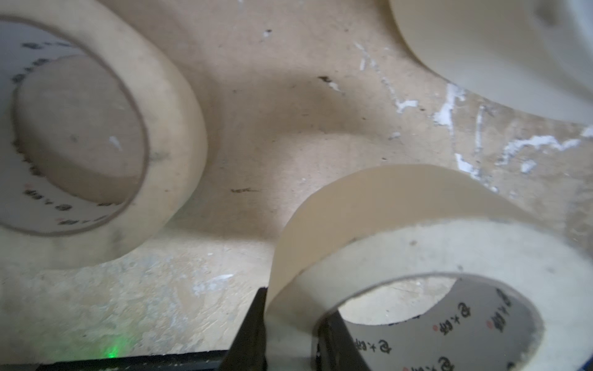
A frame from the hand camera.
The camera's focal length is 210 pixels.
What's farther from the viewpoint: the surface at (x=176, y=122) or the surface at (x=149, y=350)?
the surface at (x=149, y=350)

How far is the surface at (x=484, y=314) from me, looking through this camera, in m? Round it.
approx. 0.09 metres

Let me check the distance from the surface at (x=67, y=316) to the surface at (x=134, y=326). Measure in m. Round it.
approx. 0.04 metres

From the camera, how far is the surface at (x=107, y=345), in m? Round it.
approx. 0.14 metres

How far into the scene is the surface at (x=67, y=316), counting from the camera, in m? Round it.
approx. 0.14 metres

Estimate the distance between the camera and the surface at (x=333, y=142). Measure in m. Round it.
approx. 0.14 metres

